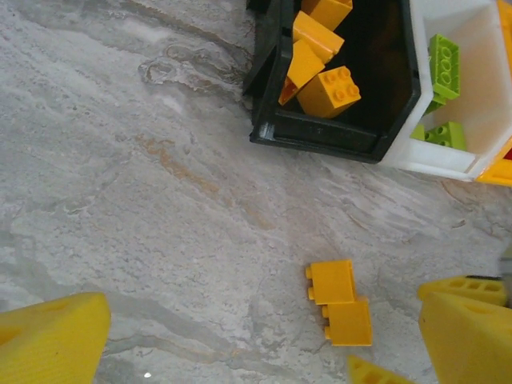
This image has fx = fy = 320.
is the orange-yellow lego near (331, 92) narrow enough for a gripper opening of 3 inches? (Y/N)
Y
In the photo, is the orange-yellow lego near (331, 92) further right or further left than the green lego near (445, 59)?
left
Taking the adjoining white bin near (470, 23) as the starting point, is the orange-yellow lego near (331, 92) up or down in the frame?
down
To place the orange-yellow lego near (331, 92) at the adjoining white bin near (470, 23), which direction across the image would it travel, left or right?
right
Using the black bin near (378, 52) as the anchor, say whether the adjoining white bin near (470, 23) is right or left of it in the image.
right
